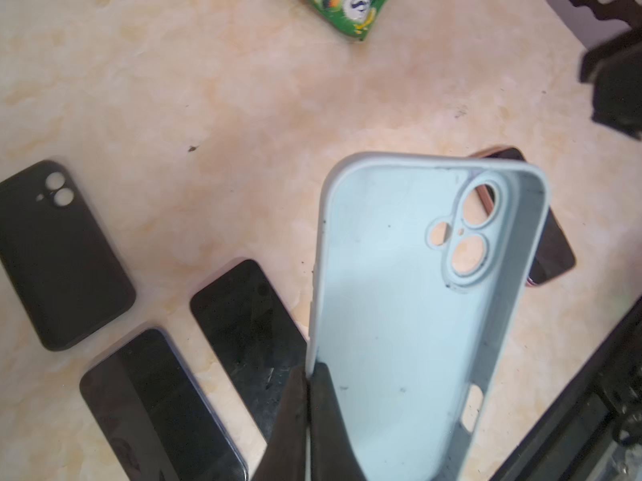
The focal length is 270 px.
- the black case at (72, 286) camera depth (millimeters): 232
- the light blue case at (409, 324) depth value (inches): 4.2
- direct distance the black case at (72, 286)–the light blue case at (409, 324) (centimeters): 27.3
